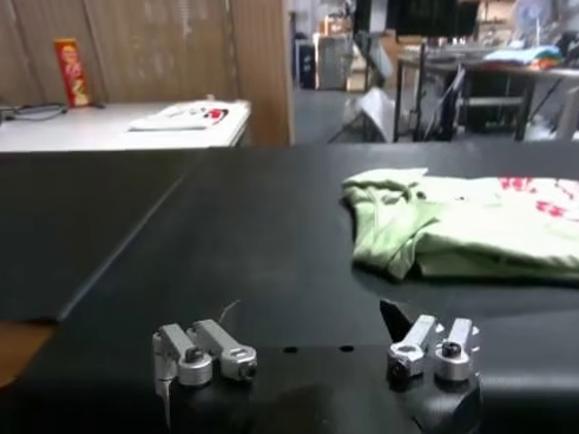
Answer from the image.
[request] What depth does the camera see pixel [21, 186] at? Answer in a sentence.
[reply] The camera is 62.6 cm from pixel [21, 186].
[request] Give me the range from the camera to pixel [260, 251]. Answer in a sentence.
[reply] The depth is 41.9 cm.
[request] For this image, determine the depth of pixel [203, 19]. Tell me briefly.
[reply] 140.3 cm.
